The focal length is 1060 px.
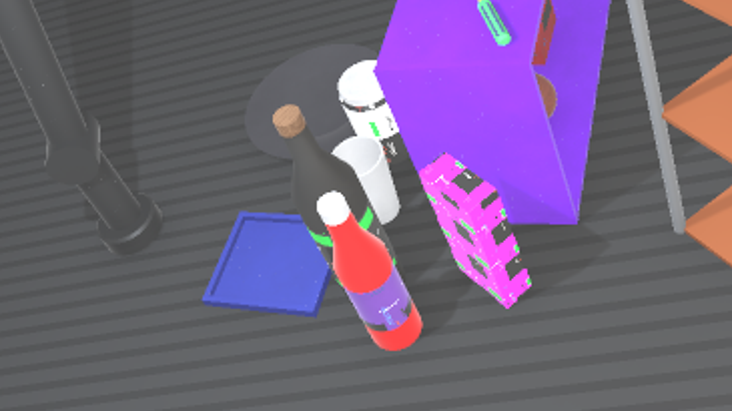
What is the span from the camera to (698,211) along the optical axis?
1216 millimetres

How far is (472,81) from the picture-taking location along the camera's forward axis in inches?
43.59

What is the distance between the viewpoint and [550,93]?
4.342 feet

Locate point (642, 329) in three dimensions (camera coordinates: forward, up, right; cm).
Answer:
(115.5, -12.6, 28.4)

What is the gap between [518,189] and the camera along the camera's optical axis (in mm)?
1235

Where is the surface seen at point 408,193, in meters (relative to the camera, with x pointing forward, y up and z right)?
(1.369, 0.017, 0.053)

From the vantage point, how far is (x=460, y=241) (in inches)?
46.82

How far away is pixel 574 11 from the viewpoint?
147.1cm

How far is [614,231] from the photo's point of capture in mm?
1240

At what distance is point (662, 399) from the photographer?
110.2 cm
